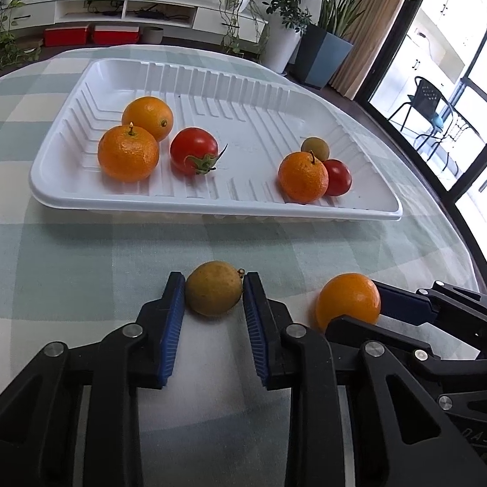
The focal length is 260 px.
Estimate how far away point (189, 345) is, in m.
0.122
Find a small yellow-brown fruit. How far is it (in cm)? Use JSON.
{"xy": [214, 289], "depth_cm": 12.1}
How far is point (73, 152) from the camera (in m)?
0.170
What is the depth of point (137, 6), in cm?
155.9
